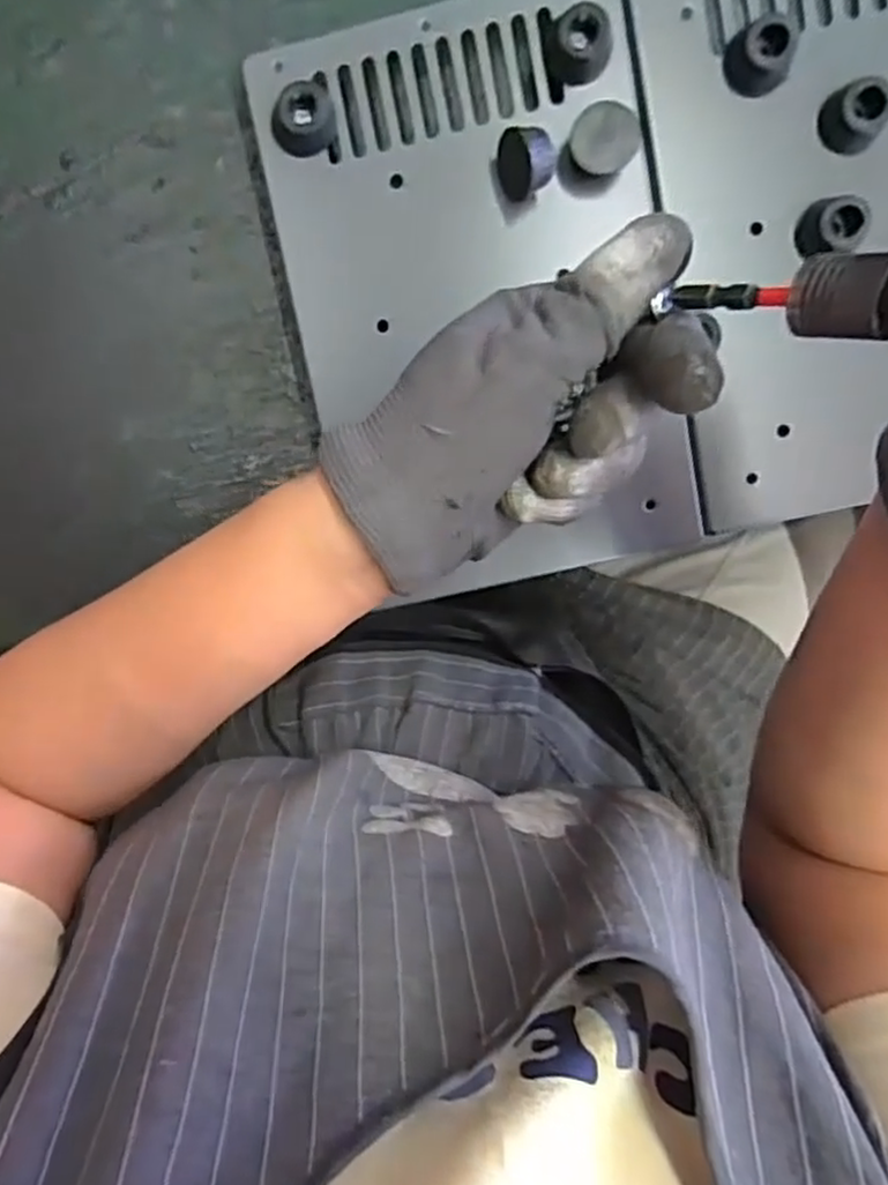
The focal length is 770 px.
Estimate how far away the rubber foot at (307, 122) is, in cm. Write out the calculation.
Edge pixels: (303, 79), (303, 158)
Real size ≈ 3.1 cm
Size in the image = 158 - 79 = 79 px
Distance = focal length × real size / size in the image = 770 × 3.1 / 79 = 30.2 cm
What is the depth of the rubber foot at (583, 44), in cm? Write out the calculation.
Edge pixels: (578, 3), (578, 86)
Real size ≈ 3.2 cm
Size in the image = 86 - 3 = 83 px
Distance = focal length × real size / size in the image = 770 × 3.2 / 83 = 29.7 cm
